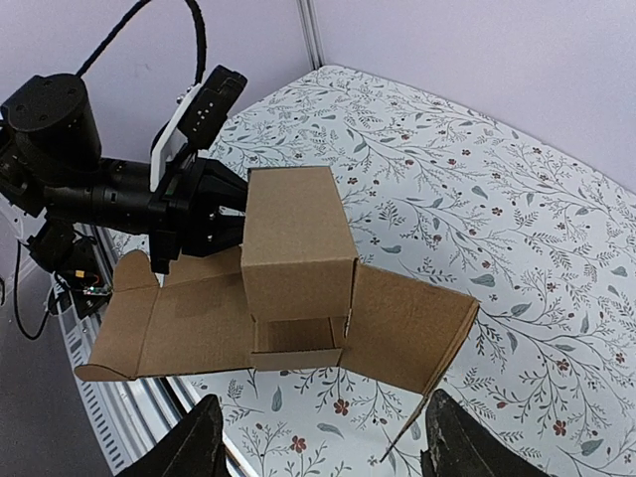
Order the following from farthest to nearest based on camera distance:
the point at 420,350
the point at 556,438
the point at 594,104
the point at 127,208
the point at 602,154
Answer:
1. the point at 602,154
2. the point at 594,104
3. the point at 556,438
4. the point at 127,208
5. the point at 420,350

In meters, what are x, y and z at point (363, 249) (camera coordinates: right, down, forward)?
(0.060, 0.018, 0.461)

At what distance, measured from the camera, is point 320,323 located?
0.727ft

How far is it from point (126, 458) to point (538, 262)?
59.9 centimetres

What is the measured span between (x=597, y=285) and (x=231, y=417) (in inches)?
19.81

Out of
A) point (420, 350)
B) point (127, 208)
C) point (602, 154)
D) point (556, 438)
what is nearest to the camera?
point (420, 350)

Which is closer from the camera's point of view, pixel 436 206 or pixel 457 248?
pixel 457 248

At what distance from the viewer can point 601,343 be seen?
0.305 m

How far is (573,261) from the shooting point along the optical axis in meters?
0.382

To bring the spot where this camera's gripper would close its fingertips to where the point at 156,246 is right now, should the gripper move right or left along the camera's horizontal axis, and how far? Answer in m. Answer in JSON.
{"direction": "left", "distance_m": 0.114}

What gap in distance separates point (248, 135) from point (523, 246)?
0.569m

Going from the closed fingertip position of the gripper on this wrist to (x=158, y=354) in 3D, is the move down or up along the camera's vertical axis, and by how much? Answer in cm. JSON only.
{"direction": "down", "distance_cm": 4.0}

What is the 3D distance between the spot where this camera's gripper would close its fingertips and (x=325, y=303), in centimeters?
8.9

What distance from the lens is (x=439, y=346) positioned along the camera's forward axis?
16.7 centimetres

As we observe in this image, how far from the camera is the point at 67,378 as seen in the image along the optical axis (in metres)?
0.397

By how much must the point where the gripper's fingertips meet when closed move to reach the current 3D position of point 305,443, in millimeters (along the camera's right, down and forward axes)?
(-16, 169, 223)

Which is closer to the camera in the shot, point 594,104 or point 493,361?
point 493,361

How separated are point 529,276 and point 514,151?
0.266 m

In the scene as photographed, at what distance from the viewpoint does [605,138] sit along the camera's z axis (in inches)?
16.85

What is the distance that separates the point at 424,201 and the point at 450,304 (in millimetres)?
361

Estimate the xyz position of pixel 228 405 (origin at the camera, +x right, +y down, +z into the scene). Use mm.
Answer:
(-107, 199, 354)

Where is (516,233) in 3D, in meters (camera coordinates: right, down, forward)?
(0.282, -0.005, 0.430)

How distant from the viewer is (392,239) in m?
0.463

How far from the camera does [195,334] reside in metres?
0.248

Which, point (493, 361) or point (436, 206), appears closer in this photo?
point (493, 361)

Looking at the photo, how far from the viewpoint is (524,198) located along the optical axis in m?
0.466

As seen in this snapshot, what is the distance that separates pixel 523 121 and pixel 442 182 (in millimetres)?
248
